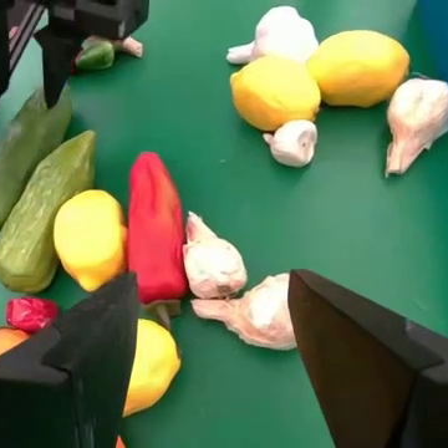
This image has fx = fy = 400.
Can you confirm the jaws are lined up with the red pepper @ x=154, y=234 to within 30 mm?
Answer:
no
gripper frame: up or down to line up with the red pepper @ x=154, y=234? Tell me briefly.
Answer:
Shift down.
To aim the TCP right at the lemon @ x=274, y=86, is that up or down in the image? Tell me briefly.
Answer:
The answer is up.
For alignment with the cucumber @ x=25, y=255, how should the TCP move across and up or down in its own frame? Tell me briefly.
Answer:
Go 105 mm to the left and 55 mm down.
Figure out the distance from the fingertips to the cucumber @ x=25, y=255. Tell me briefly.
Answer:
The cucumber @ x=25, y=255 is 186 mm away.
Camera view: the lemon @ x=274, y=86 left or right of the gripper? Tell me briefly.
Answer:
right
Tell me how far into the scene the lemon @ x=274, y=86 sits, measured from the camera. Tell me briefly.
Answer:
Looks like 284 mm.
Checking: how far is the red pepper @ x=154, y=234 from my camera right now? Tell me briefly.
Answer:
It's about 256 mm away.
